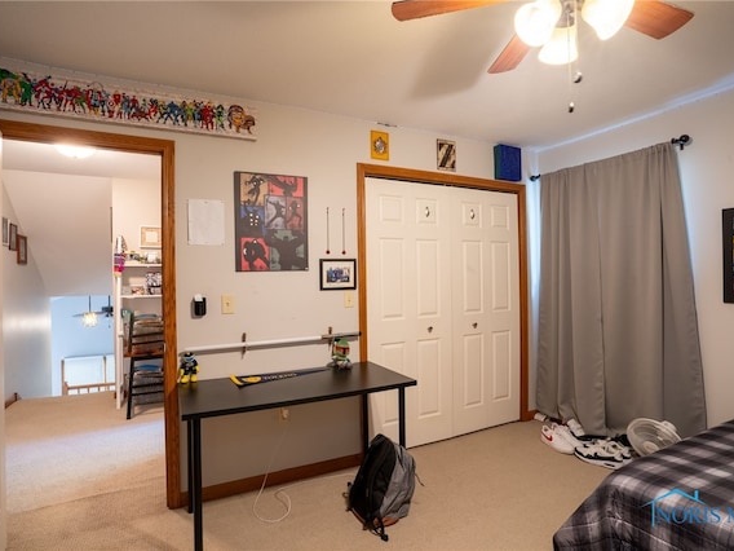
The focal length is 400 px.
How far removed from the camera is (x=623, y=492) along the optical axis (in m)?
1.49

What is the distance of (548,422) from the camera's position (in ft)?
11.5

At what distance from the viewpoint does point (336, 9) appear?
1689mm

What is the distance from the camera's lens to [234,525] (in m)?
2.18

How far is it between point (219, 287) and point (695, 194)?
3134 millimetres

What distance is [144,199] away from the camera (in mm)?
4677

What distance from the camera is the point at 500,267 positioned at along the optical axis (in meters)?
3.52

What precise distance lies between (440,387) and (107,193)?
14.5 feet

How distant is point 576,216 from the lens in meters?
3.25

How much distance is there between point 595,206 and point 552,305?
89cm

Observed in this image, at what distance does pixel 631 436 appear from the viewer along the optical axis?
265cm

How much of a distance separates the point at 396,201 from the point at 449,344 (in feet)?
4.03

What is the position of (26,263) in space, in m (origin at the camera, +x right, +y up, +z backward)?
(-4.13, 0.15, -4.99)

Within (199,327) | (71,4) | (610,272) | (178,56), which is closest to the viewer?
(71,4)

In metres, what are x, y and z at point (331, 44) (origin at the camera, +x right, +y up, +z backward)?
(-0.17, 1.11, -1.95)

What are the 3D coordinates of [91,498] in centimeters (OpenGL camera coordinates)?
(-168, -136, -250)

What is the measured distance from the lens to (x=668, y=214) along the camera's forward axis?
8.84 feet

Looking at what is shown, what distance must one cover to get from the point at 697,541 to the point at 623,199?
2339 millimetres

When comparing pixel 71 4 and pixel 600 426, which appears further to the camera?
pixel 600 426

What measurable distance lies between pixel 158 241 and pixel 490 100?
395cm

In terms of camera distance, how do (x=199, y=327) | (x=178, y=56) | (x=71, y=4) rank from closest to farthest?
1. (x=71, y=4)
2. (x=178, y=56)
3. (x=199, y=327)

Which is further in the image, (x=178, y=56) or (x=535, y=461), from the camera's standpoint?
(x=535, y=461)
